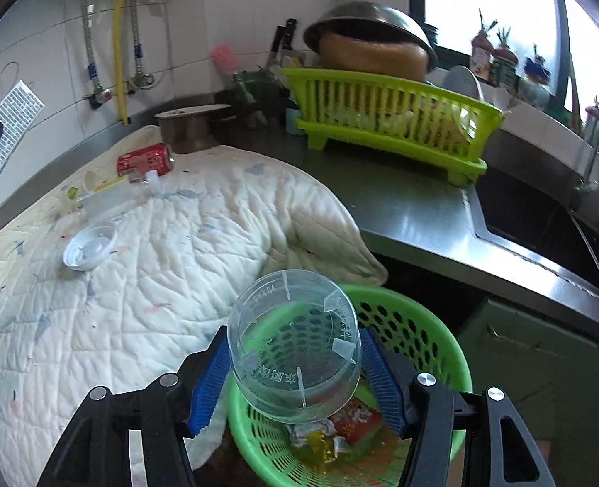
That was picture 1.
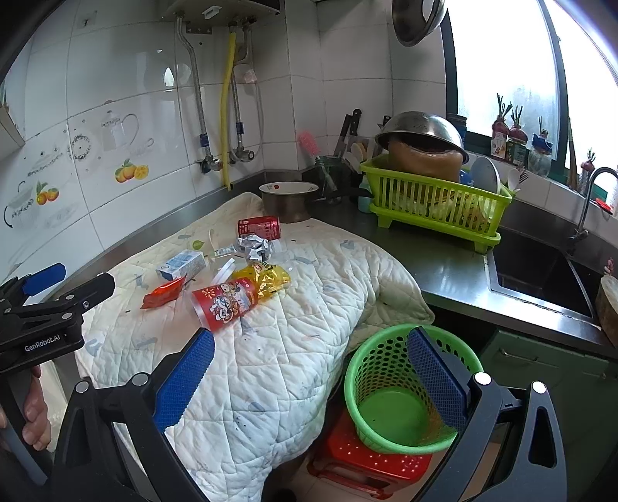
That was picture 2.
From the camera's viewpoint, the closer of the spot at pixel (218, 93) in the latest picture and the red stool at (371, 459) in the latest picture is the red stool at (371, 459) in the latest picture.
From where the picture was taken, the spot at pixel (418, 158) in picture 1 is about 42.5 centimetres away.
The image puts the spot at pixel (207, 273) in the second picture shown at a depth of 52.4 centimetres.
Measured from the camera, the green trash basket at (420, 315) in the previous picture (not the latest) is 28.9 centimetres away.
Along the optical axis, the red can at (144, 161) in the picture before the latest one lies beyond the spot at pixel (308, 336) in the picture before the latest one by 28.2 centimetres.
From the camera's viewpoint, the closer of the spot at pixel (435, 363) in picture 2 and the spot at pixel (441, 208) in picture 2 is the spot at pixel (435, 363) in picture 2.
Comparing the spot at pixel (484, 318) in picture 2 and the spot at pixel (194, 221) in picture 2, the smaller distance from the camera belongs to the spot at pixel (484, 318) in picture 2.
